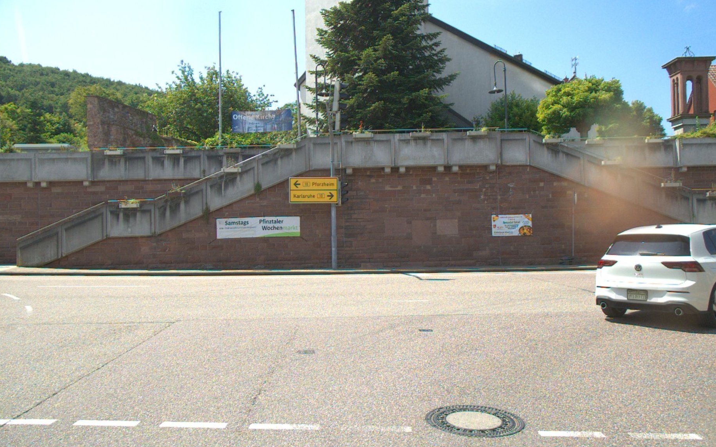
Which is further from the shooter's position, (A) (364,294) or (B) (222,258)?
(B) (222,258)

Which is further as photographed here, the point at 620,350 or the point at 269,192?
the point at 269,192

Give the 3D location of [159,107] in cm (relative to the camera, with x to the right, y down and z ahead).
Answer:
(-1509, -846, 4796)

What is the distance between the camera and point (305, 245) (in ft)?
86.4

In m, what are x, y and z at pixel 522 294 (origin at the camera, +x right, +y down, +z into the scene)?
(3.56, 1.46, 13.56)

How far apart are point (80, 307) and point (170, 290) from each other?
322cm

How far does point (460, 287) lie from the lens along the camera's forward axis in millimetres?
15005

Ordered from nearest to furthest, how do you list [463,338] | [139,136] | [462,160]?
[463,338] → [462,160] → [139,136]

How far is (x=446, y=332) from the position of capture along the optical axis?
897 cm

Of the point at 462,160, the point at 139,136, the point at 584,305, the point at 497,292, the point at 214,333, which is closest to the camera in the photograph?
the point at 214,333

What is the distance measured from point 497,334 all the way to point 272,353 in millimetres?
3193

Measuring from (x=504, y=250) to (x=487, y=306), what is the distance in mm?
15442

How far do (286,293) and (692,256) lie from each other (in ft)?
27.3

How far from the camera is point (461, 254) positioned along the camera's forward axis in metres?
26.5

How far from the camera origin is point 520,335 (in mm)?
8641

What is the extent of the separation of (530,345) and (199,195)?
20.4 metres

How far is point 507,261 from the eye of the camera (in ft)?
86.9

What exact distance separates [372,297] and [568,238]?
1585 centimetres

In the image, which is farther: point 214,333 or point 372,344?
point 214,333

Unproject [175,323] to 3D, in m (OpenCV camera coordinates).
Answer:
(-2.91, 1.52, 10.06)

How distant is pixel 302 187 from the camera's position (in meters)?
25.7

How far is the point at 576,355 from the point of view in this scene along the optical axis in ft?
24.2

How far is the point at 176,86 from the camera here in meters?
46.6
